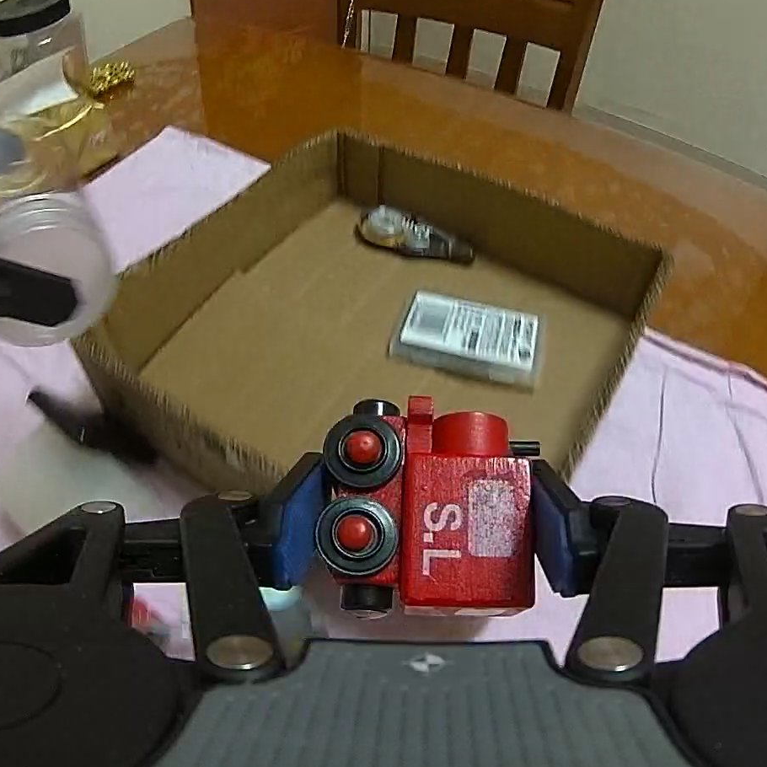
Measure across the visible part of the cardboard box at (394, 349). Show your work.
Physical size: about 26.9 cm
Edge pixels: (155, 254), (592, 429)
Size in pixels = sqrt((592 - 155)^2 + (429 - 254)^2) = 471 px
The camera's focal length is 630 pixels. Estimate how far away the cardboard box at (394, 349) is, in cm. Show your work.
Depth = focal length * physical size / size in pixels = 630 * 26.9 / 471 = 36.0 cm
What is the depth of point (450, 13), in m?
0.828
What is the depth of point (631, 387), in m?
0.384
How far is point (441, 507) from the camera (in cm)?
12.1
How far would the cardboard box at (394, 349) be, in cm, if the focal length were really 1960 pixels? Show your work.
Depth = focal length * physical size / size in pixels = 1960 * 26.9 / 471 = 111.9 cm
